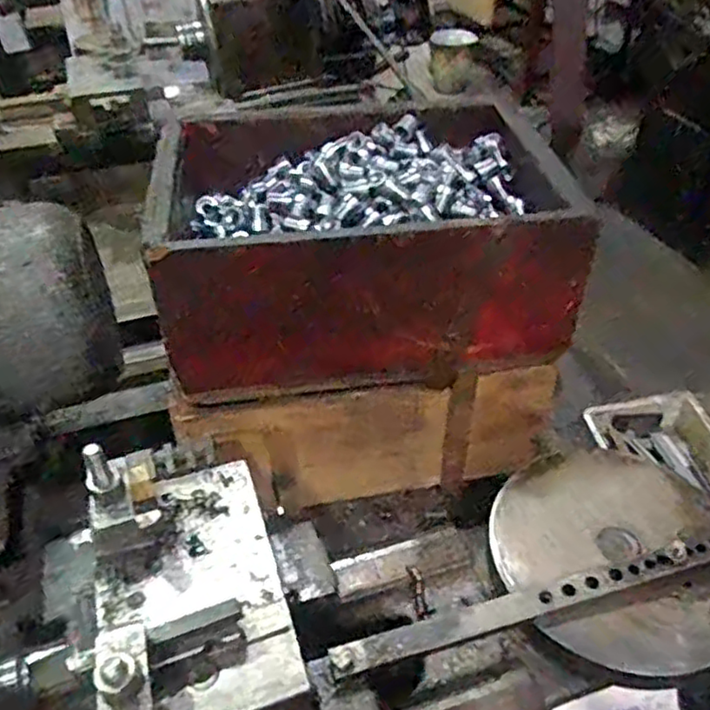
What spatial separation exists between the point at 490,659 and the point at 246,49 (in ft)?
3.461

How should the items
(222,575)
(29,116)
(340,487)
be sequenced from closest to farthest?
1. (222,575)
2. (340,487)
3. (29,116)

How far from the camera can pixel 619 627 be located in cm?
46.5

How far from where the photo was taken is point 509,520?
52.9 centimetres

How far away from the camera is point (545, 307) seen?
582mm

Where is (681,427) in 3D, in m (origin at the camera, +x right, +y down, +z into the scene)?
(0.365, 0.081, 0.768)

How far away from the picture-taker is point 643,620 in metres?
0.467

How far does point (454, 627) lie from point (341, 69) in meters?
1.027

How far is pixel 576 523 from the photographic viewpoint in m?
0.526

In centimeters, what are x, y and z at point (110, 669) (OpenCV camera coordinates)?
(-12.1, 15.5, 34.2)

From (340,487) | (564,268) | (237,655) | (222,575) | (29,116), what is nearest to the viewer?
(237,655)

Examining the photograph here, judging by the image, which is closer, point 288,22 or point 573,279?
point 573,279

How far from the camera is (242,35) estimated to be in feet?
3.872

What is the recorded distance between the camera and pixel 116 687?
13.41 inches

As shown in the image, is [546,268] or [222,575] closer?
[222,575]

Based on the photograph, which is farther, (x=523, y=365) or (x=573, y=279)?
(x=523, y=365)

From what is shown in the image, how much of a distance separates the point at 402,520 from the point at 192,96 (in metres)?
0.923

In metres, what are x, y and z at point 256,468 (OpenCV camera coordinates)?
(-0.092, 0.107, 0.654)

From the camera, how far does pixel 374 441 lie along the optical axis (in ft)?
2.203

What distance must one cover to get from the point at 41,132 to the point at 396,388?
0.840 meters

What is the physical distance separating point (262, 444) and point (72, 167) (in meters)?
0.741

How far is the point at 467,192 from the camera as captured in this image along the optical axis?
62.4cm

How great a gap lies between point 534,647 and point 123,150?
95.8 centimetres
